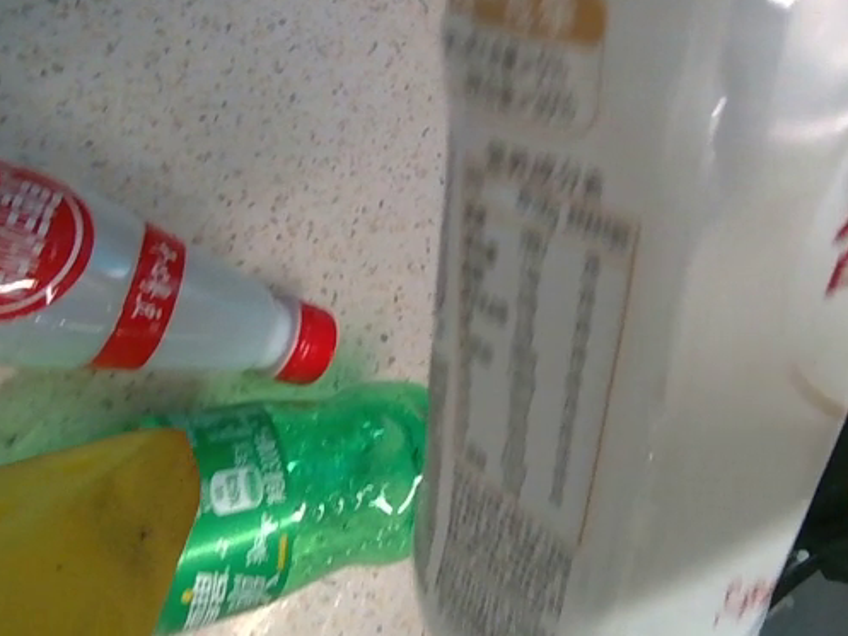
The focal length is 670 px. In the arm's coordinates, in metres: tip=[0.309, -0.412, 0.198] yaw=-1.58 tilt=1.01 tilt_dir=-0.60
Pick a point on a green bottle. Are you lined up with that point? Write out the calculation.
Green bottle: pixel (311, 483)
Going straight down, the gripper lands at: (219, 449)
Gap right in the image ~ 0.027 m
Gap up in the image ~ -0.010 m
Image right, in the arm's axes = (cos(yaw), sin(yaw)) = (cos(-1.58), sin(-1.58)) = (-0.009, -1.000)
Image up, in the arm's axes = (-sin(yaw), cos(yaw)) = (1.000, -0.009)
Move = gap right * image right + gap up * image up = 0.027 * (-0.009, -1.000) + (-0.010) * (1.000, -0.009) = (-0.010, -0.027) m
New position = tip + move = (0.309, -0.412) + (-0.010, -0.027) = (0.299, -0.439) m
Distance to move = sqrt((-0.010)**2 + (-0.027)**2) = 0.029 m
Lined up (within 0.02 m)? 0.029 >= 0.02, so no
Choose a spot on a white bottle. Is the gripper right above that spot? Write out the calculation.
White bottle: pixel (75, 282)
Going straight down, the gripper lands at: (219, 449)
Gap right in the image ~ -0.042 m
Gap up in the image ~ 0.042 m
Image right, in the arm's axes = (cos(yaw), sin(yaw)) = (cos(-1.58), sin(-1.58)) = (-0.009, -1.000)
Image up, in the arm's axes = (-sin(yaw), cos(yaw)) = (1.000, -0.009)
Move = gap right * image right + gap up * image up = -0.042 * (-0.009, -1.000) + 0.042 * (1.000, -0.009) = (0.042, 0.042) m
New position = tip + move = (0.309, -0.412) + (0.042, 0.042) = (0.351, -0.370) m
Distance to move = sqrt(0.042**2 + 0.042**2) = 0.059 m
Lined up (within 0.02 m)? 0.059 >= 0.02, so no
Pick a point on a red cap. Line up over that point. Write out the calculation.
Red cap: pixel (318, 333)
Going straight down, the gripper lands at: (219, 449)
Gap right in the image ~ 0.038 m
Gap up in the image ~ 0.039 m
Image right, in the arm's axes = (cos(yaw), sin(yaw)) = (cos(-1.58), sin(-1.58)) = (-0.009, -1.000)
Image up, in the arm's axes = (-sin(yaw), cos(yaw)) = (1.000, -0.009)
Move = gap right * image right + gap up * image up = 0.038 * (-0.009, -1.000) + 0.039 * (1.000, -0.009) = (0.039, -0.038) m
New position = tip + move = (0.309, -0.412) + (0.039, -0.038) = (0.348, -0.450) m
Distance to move = sqrt(0.039**2 + (-0.038)**2) = 0.054 m
Lined up already (within 0.02 m)? 0.054 >= 0.02, so no
